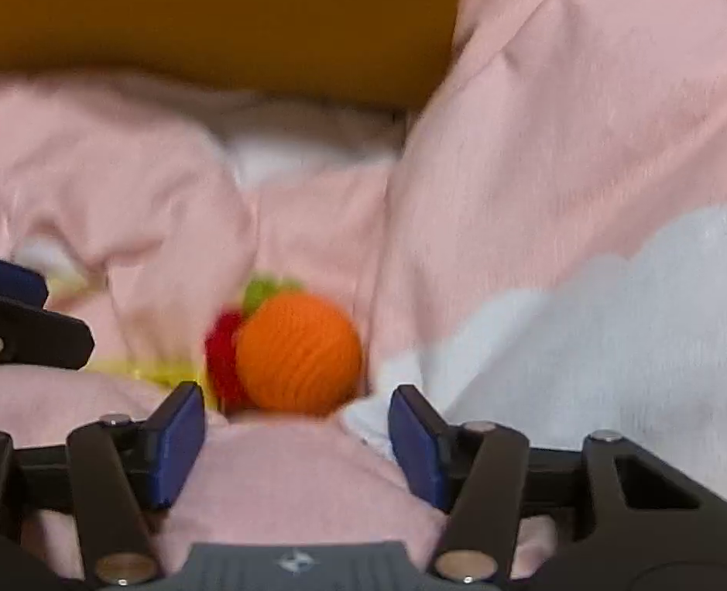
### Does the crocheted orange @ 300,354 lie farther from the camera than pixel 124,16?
No.

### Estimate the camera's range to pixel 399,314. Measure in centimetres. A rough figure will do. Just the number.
20

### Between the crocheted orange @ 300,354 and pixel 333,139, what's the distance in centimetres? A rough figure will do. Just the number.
15

